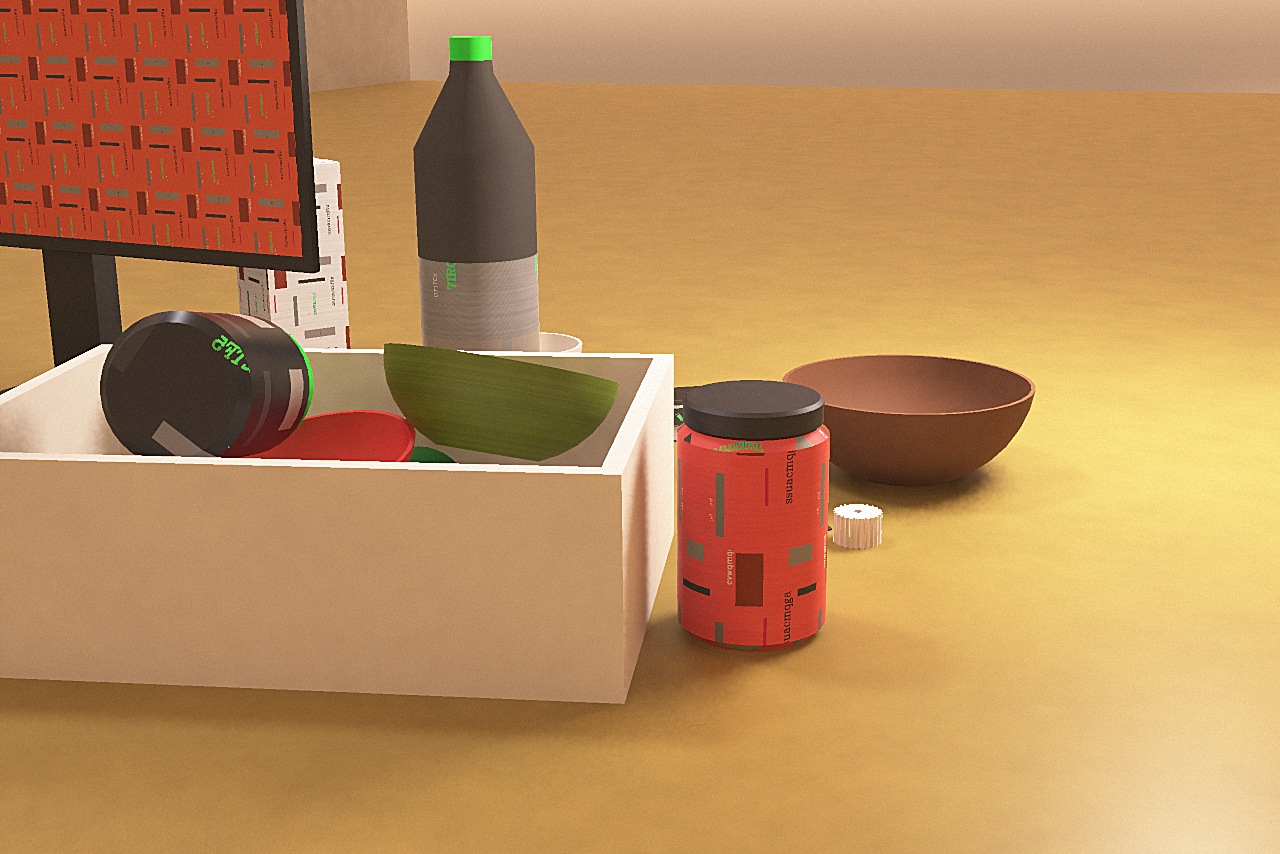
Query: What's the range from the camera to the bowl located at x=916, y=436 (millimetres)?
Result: 1092 millimeters
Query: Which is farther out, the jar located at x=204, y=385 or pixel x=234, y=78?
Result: pixel x=234, y=78
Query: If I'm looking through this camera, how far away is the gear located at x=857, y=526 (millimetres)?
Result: 1021 millimeters
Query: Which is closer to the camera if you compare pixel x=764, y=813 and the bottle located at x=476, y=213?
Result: pixel x=764, y=813
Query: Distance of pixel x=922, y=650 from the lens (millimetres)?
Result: 870 millimeters
